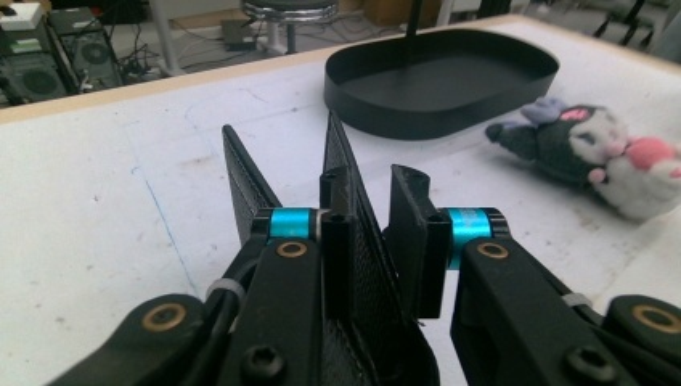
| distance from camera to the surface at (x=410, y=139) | 0.31 m |
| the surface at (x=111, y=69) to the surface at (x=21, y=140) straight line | 1.31 m |
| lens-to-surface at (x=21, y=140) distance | 0.28 m |
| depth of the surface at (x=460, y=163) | 0.30 m |
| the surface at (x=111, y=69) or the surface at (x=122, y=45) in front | the surface at (x=111, y=69) |
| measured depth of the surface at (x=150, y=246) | 0.21 m |
